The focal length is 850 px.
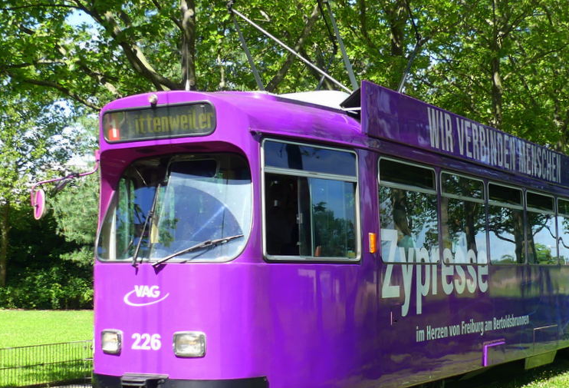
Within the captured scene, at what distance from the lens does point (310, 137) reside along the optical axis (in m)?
7.88

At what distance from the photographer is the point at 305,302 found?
302 inches

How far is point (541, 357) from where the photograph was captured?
1262 centimetres

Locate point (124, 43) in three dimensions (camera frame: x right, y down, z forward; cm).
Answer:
(-237, -224, 1295)

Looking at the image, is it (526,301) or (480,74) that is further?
(480,74)

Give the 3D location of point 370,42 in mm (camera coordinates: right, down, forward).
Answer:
(1881, -3319, 18626)

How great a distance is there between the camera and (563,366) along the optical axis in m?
14.5

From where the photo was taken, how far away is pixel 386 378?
28.0ft

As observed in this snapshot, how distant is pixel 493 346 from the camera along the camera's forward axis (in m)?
10.7

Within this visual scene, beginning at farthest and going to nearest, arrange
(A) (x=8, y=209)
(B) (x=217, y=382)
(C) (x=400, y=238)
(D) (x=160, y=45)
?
(A) (x=8, y=209) > (D) (x=160, y=45) > (C) (x=400, y=238) > (B) (x=217, y=382)

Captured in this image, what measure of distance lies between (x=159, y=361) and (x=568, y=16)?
19.1 m

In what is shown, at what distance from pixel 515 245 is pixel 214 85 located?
1307 centimetres

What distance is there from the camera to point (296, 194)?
25.3 feet

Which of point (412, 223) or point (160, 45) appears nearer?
point (412, 223)

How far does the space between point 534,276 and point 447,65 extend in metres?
13.7

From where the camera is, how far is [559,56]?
25.8m

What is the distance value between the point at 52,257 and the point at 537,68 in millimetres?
28129

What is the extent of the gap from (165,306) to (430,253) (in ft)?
10.5

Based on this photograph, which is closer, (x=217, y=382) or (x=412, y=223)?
(x=217, y=382)

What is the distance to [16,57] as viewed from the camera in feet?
43.9

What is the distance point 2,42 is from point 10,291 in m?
31.3

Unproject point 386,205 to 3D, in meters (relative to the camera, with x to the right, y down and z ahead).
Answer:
(1.04, 0.12, 8.63)

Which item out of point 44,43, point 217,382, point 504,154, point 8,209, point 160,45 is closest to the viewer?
point 217,382
